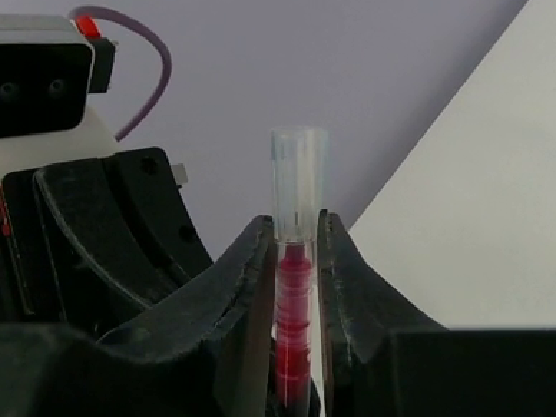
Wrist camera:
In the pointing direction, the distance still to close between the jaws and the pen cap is 1.3 cm.
